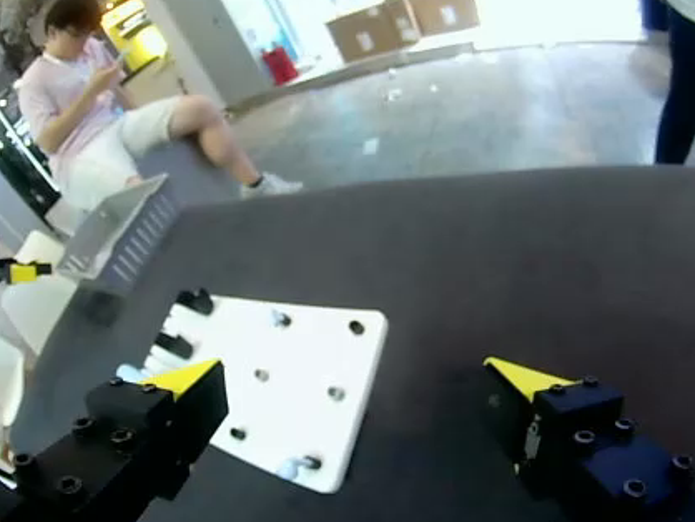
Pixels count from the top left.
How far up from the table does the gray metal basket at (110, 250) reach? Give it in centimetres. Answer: Its top is 7.9 centimeters up.
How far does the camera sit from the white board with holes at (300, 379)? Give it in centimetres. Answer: About 28.5 centimeters from the camera.
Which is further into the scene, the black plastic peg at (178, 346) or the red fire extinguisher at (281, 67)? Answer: The red fire extinguisher is more distant.
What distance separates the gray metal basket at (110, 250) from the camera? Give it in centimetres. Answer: Looks like 46.8 centimeters.
